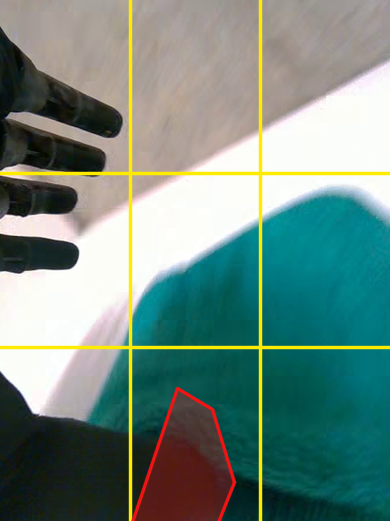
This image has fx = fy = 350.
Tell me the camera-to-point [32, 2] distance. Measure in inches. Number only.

23.5

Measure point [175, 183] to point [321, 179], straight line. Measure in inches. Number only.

14.8

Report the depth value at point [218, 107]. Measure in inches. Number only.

25.1

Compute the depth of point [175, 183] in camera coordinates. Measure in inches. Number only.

28.3

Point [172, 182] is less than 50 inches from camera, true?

yes

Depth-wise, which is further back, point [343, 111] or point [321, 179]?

point [343, 111]

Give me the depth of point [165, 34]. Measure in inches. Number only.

23.0

